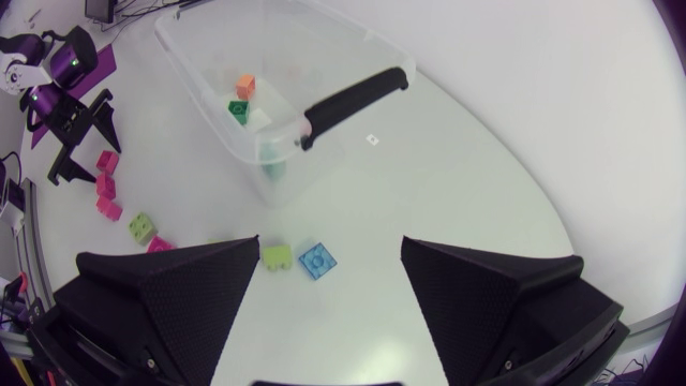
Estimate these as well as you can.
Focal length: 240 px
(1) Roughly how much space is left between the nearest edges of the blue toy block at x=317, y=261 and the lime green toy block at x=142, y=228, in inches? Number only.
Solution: 7.3
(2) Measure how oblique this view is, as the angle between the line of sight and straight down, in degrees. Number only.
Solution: 28
